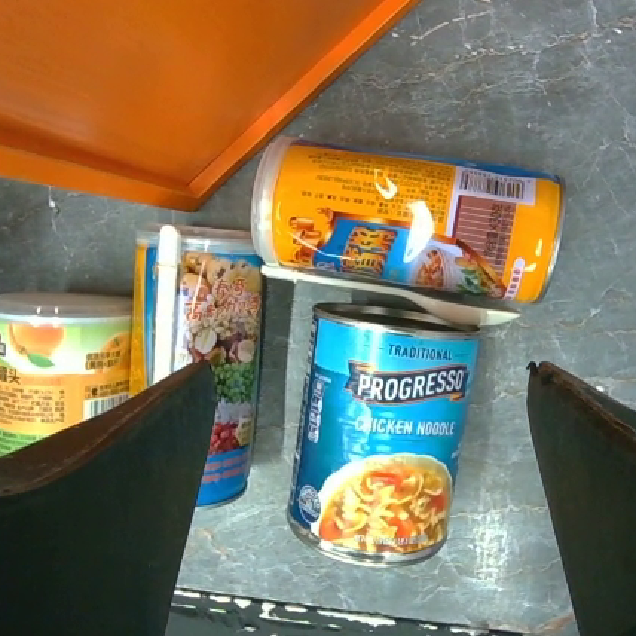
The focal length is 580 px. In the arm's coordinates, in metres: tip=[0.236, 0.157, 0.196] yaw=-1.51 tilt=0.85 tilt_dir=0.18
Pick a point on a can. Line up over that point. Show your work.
Can: at (391, 373)
Going straight down, the gripper lands at: (400, 343)
Offset right in the picture ≈ -0.004 m
Offset up in the picture ≈ -0.014 m
Picture right, in the arm's axes = (cos(yaw), sin(yaw)) = (cos(-1.51), sin(-1.51)) = (0.061, -0.998)
Picture up, in the arm's axes = (-sin(yaw), cos(yaw)) = (0.998, 0.061)
Move = offset right × picture right + offset up × picture up = -0.004 × (0.061, -0.998) + (-0.014) × (0.998, 0.061) = (-0.014, 0.003) m
Target = tip + move = (0.236, 0.157) + (-0.014, 0.003) = (0.222, 0.160) m
Distance to move = √((-0.014)² + 0.003²) = 0.014 m
Already lined up (within 0.02 m)? 0.014 < 0.02, so yes
